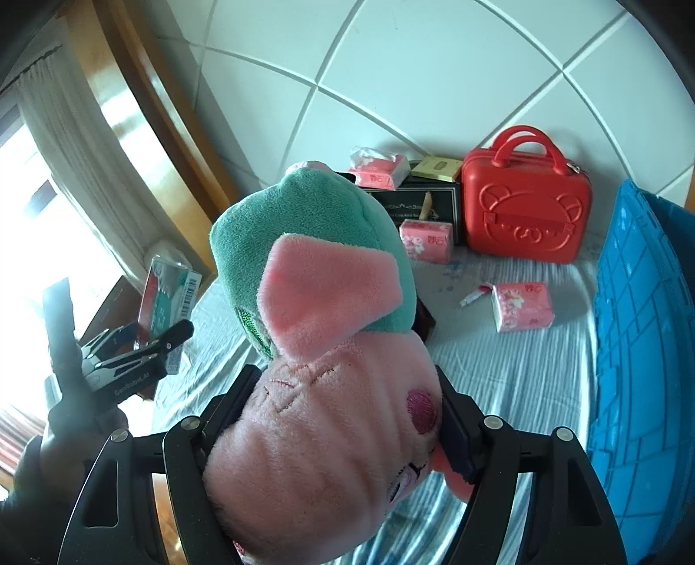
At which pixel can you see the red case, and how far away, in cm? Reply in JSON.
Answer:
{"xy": [523, 204], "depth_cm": 41.5}

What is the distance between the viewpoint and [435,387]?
3.58 inches

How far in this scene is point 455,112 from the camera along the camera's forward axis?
466mm

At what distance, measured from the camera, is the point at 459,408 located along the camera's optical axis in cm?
8.1

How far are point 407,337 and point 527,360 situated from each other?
1.464 feet

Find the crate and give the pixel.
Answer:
(643, 330)

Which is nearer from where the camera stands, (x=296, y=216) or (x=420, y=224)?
(x=296, y=216)

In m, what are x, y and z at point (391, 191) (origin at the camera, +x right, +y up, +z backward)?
(0.112, 0.243, -0.573)

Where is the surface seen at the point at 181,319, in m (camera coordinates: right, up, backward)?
(-0.151, -0.021, -0.218)

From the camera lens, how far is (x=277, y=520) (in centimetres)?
5.0

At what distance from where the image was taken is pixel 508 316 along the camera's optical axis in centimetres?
41.7

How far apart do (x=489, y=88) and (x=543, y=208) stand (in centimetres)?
28.7

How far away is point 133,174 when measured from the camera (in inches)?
44.27

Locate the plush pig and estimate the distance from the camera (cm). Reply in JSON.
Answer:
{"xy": [312, 426], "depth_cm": 6.7}

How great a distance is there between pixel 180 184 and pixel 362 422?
1043 millimetres

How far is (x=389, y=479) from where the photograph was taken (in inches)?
2.64

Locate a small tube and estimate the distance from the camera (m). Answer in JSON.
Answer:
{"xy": [475, 295], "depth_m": 0.520}

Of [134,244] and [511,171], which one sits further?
[134,244]

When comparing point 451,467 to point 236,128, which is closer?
point 451,467

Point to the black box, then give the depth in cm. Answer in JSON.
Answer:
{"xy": [417, 204], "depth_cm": 57.5}

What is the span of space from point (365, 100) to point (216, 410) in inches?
27.27

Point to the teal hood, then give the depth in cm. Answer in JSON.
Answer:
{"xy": [303, 225], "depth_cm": 9.4}

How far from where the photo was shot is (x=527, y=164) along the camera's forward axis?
1.249 ft
